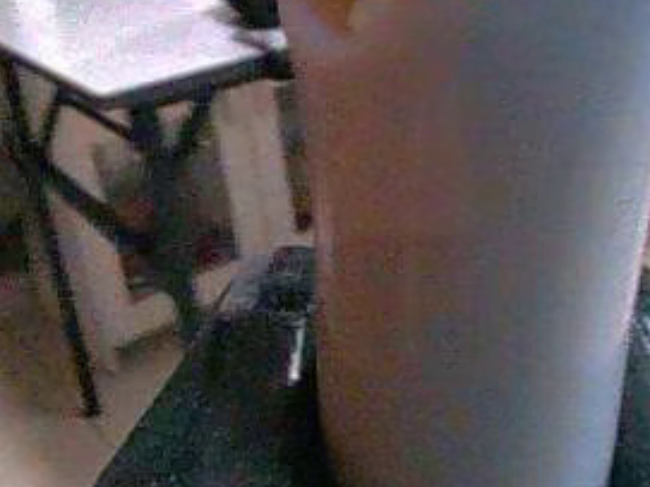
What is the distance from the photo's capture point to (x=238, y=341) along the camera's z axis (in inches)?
2.77

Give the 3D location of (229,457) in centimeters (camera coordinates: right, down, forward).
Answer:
(-0.6, 1.3, 6.2)

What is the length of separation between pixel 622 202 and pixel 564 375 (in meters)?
0.011

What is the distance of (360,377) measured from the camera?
0.061m

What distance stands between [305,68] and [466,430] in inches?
0.93

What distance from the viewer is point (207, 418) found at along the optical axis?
65 mm

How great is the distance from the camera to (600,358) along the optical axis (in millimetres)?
59

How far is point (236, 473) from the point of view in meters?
0.061

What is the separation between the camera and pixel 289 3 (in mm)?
61

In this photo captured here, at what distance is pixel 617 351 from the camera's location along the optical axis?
0.060m

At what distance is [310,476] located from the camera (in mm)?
63

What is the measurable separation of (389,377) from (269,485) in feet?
0.033

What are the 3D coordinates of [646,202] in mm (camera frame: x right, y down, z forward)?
(19, -2, 58)

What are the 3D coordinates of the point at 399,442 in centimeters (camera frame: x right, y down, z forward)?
(0.5, 1.2, 6.1)

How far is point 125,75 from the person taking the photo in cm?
88.8
